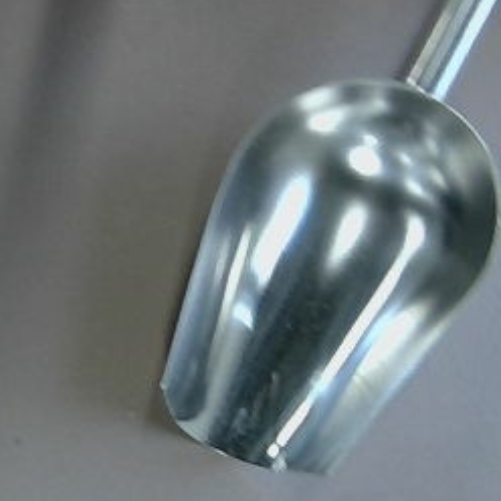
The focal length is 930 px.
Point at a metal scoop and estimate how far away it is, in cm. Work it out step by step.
Pixel: (348, 235)
Edge pixels: (298, 97), (495, 231)
Size in pixels = √((495 - 298)² + (231 - 97)²) = 238 px
Real size ≈ 8.3 cm
Distance from the camera = focal length · real size / size in pixels = 930 · 8.3 / 238 = 32.4 cm
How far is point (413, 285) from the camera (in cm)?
33.5
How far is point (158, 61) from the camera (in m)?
0.363
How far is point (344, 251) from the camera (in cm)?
33.9
